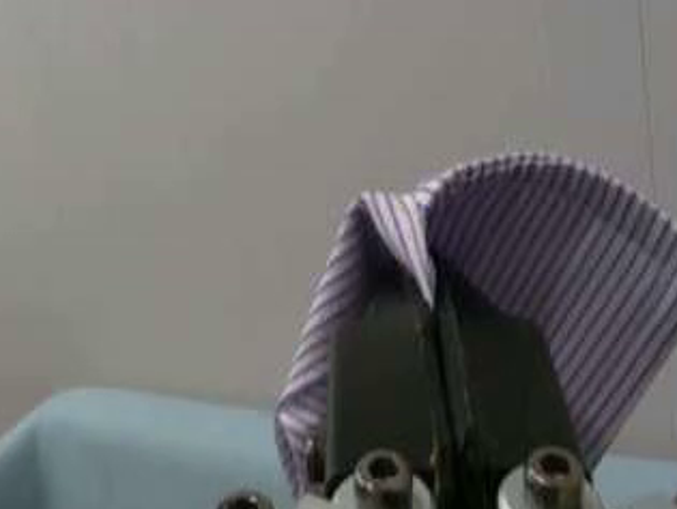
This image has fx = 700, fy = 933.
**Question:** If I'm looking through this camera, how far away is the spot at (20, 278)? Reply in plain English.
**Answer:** From where the picture was taken, the spot at (20, 278) is about 154 cm away.

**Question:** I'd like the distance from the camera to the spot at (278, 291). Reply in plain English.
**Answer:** The estimated depth of the spot at (278, 291) from the camera is 95 cm.

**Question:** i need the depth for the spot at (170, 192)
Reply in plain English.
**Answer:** From where the picture was taken, the spot at (170, 192) is about 109 cm away.

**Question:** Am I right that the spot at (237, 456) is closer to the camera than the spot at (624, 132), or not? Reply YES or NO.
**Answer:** NO

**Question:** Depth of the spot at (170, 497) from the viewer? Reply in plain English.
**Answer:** The range from the camera to the spot at (170, 497) is 104 cm.

